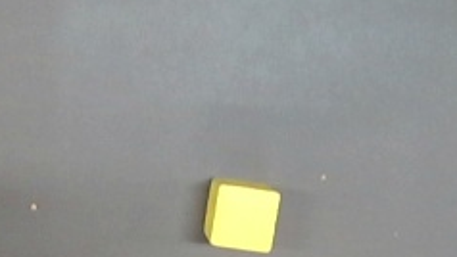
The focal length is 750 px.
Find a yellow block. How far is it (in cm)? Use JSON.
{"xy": [240, 210], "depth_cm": 59.1}
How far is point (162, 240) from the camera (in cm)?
64.2
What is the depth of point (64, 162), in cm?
63.0
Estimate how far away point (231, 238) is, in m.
0.59
